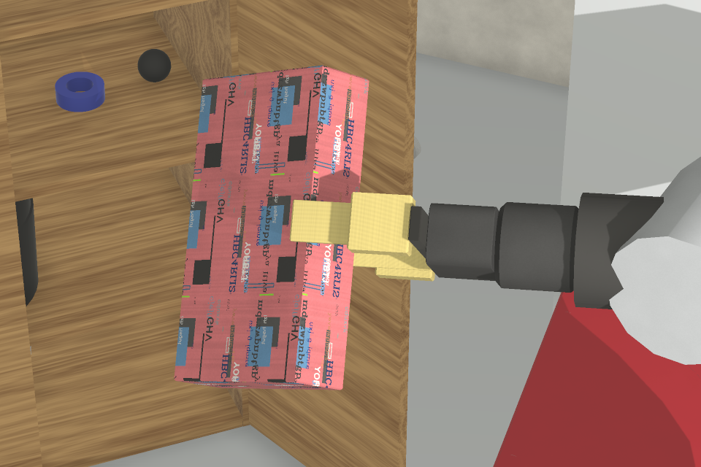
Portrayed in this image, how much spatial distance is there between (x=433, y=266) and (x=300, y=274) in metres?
0.073

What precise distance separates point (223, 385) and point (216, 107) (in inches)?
6.21

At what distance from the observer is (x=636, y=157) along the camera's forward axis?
5.100 ft

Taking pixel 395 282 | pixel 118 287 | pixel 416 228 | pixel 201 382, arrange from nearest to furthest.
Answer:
pixel 416 228 → pixel 201 382 → pixel 395 282 → pixel 118 287

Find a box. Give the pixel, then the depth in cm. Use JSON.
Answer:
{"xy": [242, 229], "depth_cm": 127.8}

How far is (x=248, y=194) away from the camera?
1279 millimetres

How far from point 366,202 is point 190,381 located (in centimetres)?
15.7

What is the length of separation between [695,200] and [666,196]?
2.8 centimetres

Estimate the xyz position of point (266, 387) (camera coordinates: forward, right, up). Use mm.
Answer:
(1289, -47, -86)

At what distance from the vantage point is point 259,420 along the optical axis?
9.460ft

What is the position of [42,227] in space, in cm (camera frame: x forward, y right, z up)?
(286.7, -38.3, 0.8)

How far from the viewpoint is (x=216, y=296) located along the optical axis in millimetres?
1283

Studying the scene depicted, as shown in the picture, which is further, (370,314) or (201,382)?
(370,314)

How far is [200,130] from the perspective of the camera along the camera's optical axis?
1315 mm

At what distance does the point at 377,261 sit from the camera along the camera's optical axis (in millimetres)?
1320

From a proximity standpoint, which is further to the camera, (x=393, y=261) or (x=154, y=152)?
(x=154, y=152)

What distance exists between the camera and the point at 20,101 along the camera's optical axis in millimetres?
2714

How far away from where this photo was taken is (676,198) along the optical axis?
1.234m
